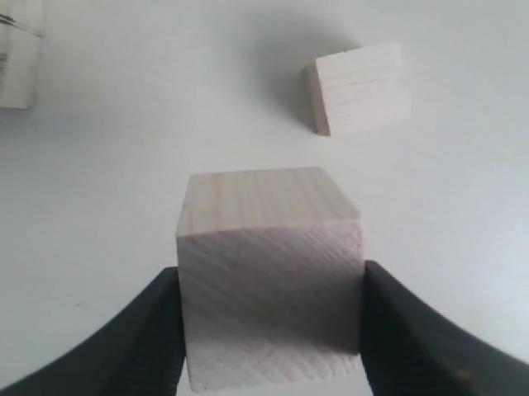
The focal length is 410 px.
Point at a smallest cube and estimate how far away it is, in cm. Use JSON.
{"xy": [358, 89], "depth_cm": 18.9}
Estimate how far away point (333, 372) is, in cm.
6.6
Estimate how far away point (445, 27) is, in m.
0.227
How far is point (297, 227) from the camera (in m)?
0.103
